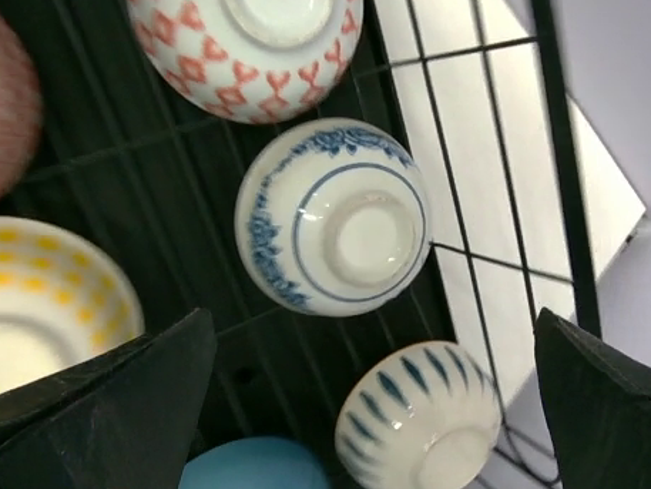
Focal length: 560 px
<question>Estimate the left/right move needed to align the gripper with the red-patterned bowl at 245,4. Give it in cm. Round it.</question>
<answer>left 6</answer>
<question>If the gripper were to line up with the yellow bowl at 27,301, would it shift left or right?</question>
<answer>left</answer>
<question>How far off are the gripper fingertips from the striped bowl at 419,421, in cm? Round it.</question>
<answer>20</answer>
